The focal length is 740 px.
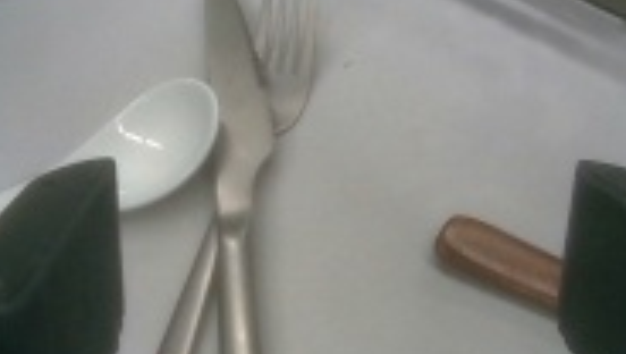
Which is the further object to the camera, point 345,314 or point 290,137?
point 290,137

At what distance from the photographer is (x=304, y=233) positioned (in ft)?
0.77

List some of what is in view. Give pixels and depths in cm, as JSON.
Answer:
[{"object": "white spoon", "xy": [134, 148], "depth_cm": 24.7}, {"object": "knife", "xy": [236, 171], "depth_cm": 24.2}]

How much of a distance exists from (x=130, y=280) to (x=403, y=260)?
3.38 inches

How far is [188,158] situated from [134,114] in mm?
32

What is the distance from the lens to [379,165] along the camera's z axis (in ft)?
0.80

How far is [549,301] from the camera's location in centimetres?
20.8

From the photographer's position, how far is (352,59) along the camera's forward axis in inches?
10.52

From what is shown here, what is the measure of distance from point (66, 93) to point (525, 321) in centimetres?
18.4

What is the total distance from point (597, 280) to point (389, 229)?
13.8 centimetres

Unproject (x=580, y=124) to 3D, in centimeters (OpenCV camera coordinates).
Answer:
(8.5, -1.7, 23.9)

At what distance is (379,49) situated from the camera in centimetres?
26.8

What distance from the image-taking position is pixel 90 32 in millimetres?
296

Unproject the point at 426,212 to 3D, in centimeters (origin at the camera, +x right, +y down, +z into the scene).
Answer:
(3.5, 1.1, 23.2)

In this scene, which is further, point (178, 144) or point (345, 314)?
point (178, 144)

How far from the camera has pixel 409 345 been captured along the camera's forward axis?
211mm

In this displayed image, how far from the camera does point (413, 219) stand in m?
0.23

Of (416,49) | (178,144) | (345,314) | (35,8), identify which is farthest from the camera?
(35,8)
